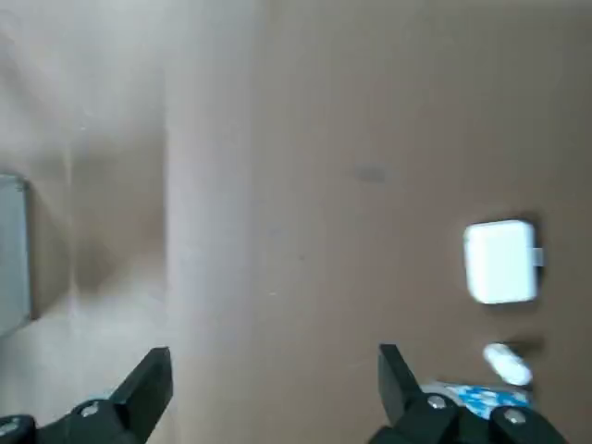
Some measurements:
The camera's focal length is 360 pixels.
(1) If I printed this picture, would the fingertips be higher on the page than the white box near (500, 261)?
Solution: no
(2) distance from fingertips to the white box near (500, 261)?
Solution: about 41.7 centimeters
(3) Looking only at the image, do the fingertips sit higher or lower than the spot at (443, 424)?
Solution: higher
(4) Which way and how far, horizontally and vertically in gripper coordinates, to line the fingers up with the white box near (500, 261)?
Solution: 27.5 centimeters to the right / 3.1 centimeters down
